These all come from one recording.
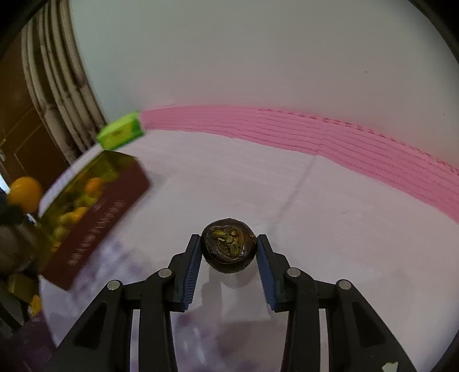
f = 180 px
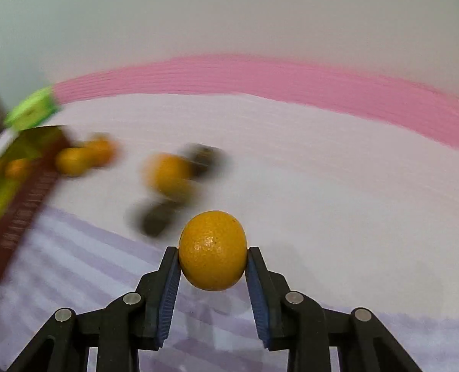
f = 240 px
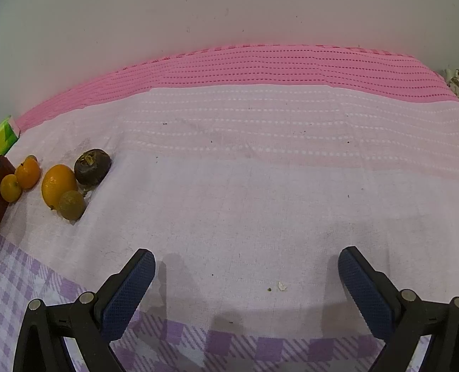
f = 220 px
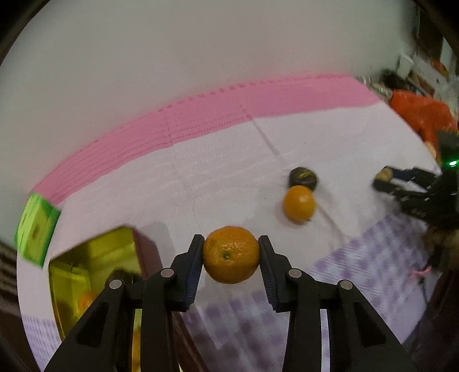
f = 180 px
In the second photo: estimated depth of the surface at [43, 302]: 17.3 cm
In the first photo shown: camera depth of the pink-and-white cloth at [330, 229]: 17.1 cm
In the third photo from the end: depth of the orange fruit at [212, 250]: 10.7 cm
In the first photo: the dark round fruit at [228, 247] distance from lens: 11.1 cm
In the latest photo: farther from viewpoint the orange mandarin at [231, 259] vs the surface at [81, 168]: the surface at [81, 168]
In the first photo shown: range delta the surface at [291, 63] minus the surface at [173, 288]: 22.7 cm
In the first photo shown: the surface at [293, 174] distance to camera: 24.0 cm
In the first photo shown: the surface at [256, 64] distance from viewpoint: 34.1 cm
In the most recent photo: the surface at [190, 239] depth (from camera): 21.1 cm
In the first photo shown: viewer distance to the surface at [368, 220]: 16.5 cm
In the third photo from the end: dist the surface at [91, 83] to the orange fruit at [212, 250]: 66.4 cm
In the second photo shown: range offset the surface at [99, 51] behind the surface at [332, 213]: 31.0 cm
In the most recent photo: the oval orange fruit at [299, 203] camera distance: 19.3 cm
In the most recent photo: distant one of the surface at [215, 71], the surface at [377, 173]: the surface at [215, 71]
